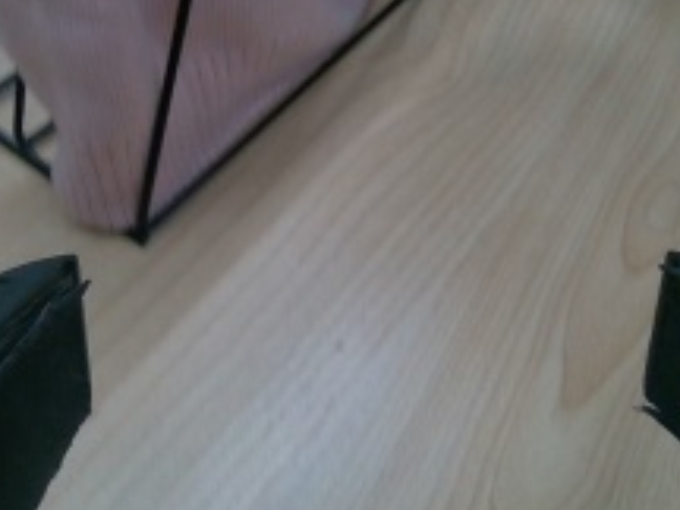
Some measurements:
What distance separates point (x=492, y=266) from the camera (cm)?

23.2 cm

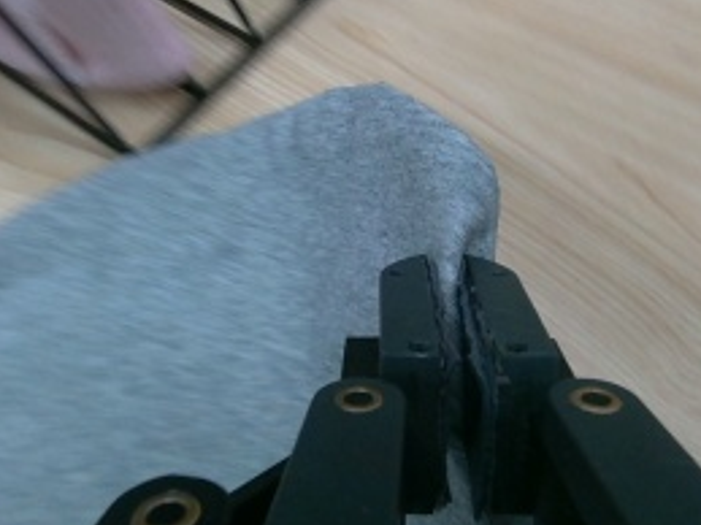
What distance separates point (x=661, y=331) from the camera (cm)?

16.4 cm

